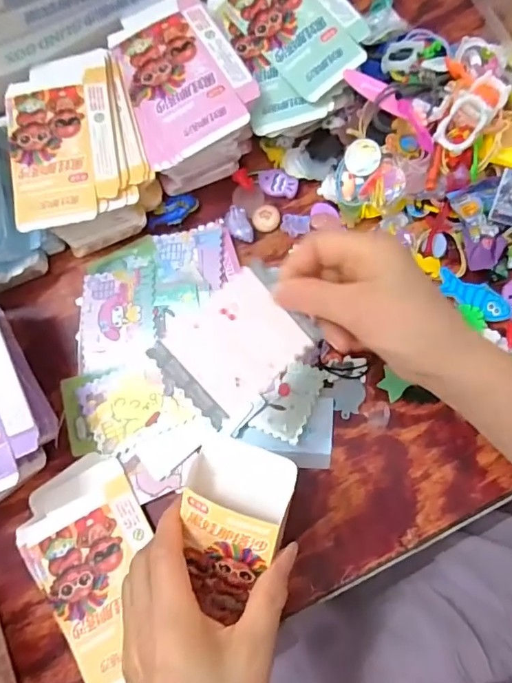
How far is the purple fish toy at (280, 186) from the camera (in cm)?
42.6
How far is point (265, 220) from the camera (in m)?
0.417
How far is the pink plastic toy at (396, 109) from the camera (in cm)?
39.0
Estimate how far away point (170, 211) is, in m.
0.413
